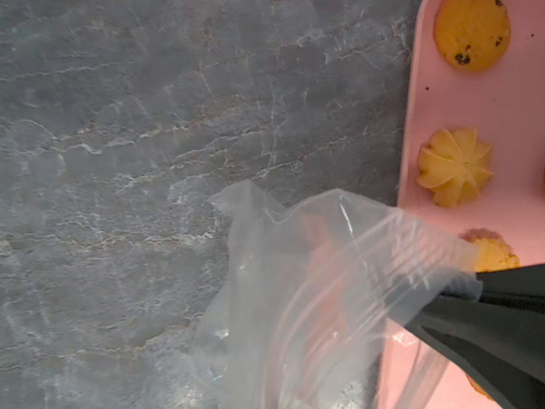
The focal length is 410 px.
The cookie @ column 455, row 168 measures 1.6 in across.
From the viewpoint of this photo, the pink tray @ column 530, row 84 is 9.2 in away.
The depth of the table @ column 3, row 192 is 9.5 in.
In camera coordinates, the cookie @ column 455, row 168 has a depth of 9.0 in.
The segment joining the cookie @ column 455, row 168 and the table @ column 3, row 192 has a length of 10.4 in.
